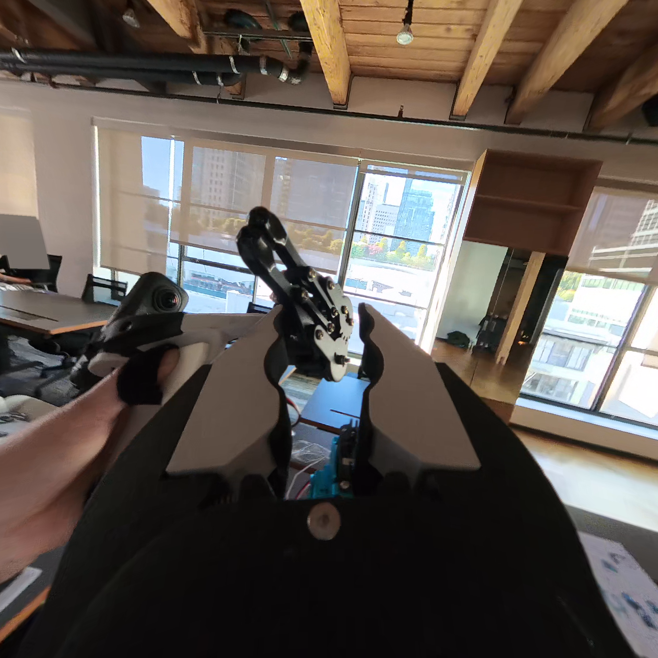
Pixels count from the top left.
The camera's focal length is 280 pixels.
depth to pixel (421, 355): 0.10 metres
further back: pixel (461, 90) or pixel (465, 209): Pixel (465, 209)
camera range to pixel (200, 127): 3.36 metres
pixel (318, 94) depth: 3.02 metres
estimated depth of pixel (538, 183): 2.72 metres
pixel (178, 137) distance to camera: 3.62 metres
